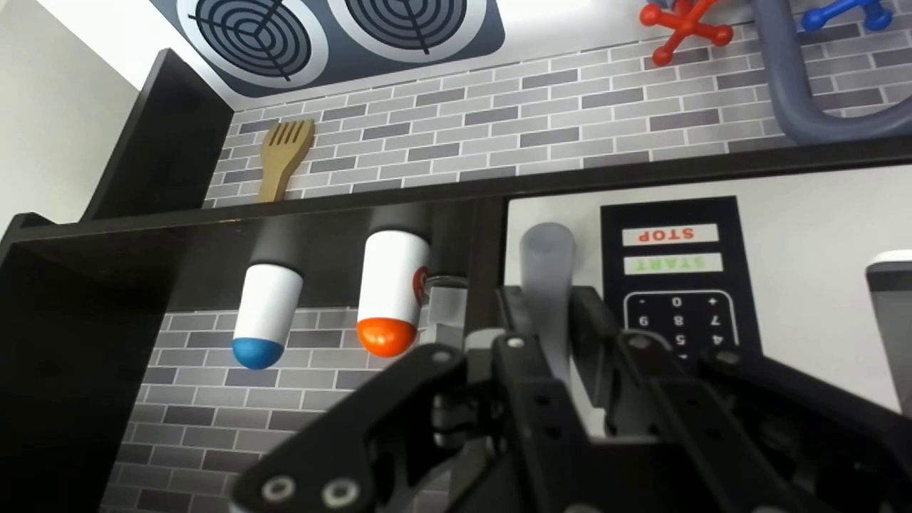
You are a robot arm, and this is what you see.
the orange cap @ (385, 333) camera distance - 237 millimetres
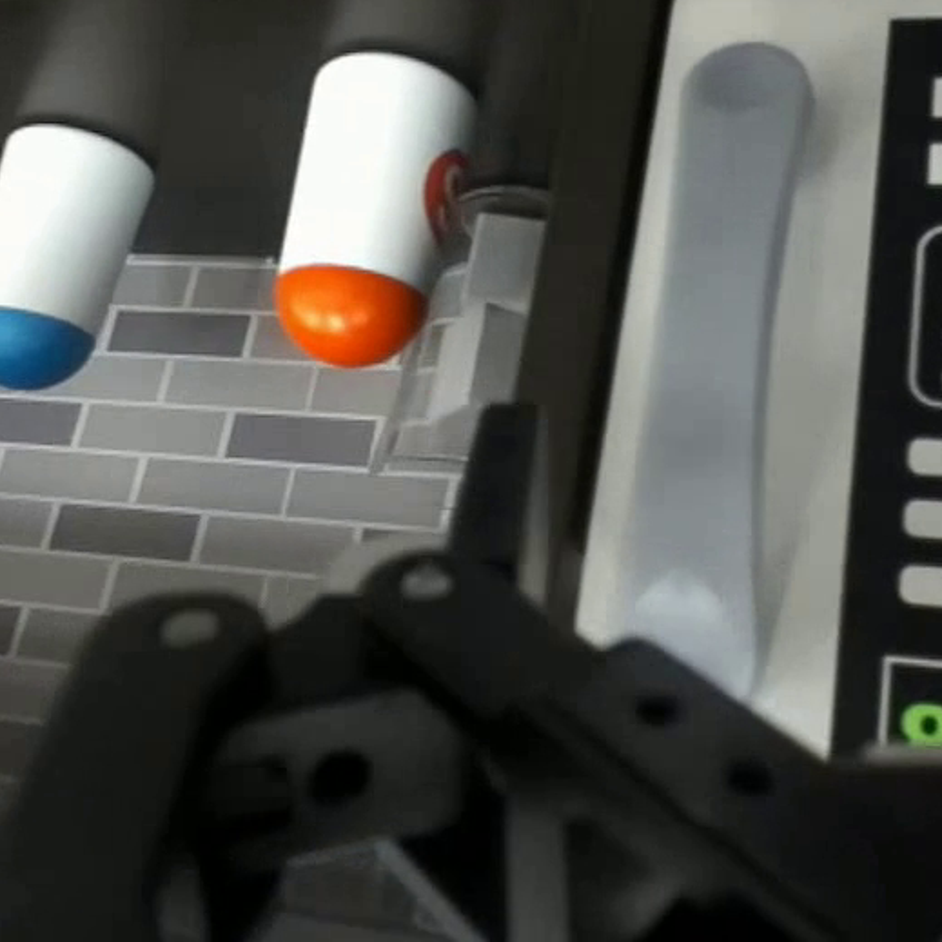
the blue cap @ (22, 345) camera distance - 292 millimetres
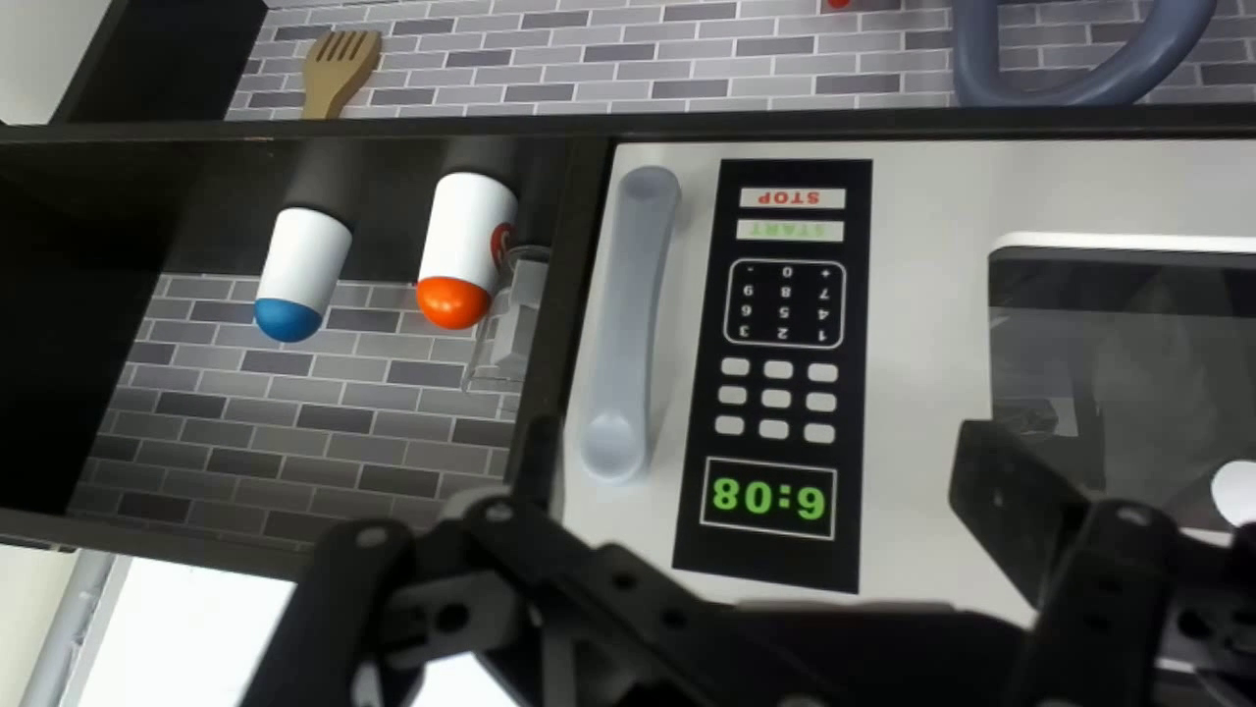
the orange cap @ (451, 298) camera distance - 267 millimetres
